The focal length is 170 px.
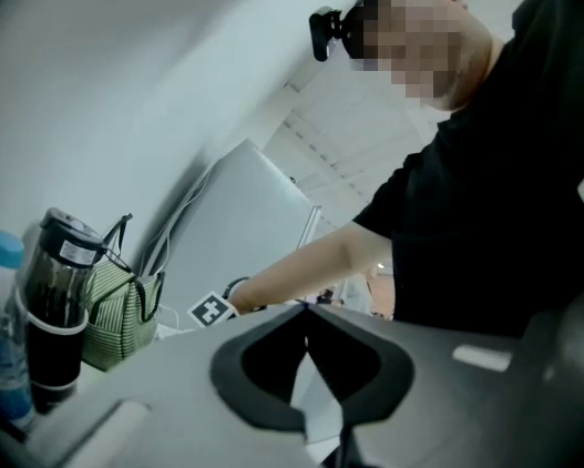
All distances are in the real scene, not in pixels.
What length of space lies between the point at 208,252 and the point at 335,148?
2.133 meters

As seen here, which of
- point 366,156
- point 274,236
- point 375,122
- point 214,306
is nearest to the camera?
point 214,306

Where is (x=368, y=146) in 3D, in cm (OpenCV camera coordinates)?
(95.0, -107.8, 180.2)

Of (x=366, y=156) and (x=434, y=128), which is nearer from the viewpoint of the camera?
(x=434, y=128)

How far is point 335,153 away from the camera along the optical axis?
7.020 feet

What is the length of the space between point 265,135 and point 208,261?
1.179 meters

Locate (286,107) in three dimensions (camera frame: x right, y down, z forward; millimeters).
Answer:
(-64, -1245, 1384)

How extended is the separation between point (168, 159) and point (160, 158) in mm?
55

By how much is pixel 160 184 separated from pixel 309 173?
8.119 ft

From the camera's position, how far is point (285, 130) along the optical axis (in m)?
2.009

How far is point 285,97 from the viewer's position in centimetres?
137.2

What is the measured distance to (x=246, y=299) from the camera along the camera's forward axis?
33.9 centimetres

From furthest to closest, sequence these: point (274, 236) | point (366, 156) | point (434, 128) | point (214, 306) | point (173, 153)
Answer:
point (366, 156), point (434, 128), point (274, 236), point (173, 153), point (214, 306)

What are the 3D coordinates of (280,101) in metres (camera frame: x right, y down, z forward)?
(-0.118, -1.283, 1.344)

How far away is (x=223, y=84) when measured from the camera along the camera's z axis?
36.6 cm

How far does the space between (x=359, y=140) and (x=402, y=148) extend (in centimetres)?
52.9

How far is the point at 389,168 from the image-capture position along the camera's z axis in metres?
1.933

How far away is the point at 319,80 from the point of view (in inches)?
50.11

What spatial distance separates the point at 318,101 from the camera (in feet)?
4.945

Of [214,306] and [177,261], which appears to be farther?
[177,261]

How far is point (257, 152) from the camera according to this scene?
25.12 inches

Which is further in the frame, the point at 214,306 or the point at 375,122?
the point at 375,122

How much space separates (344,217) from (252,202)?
3244 millimetres
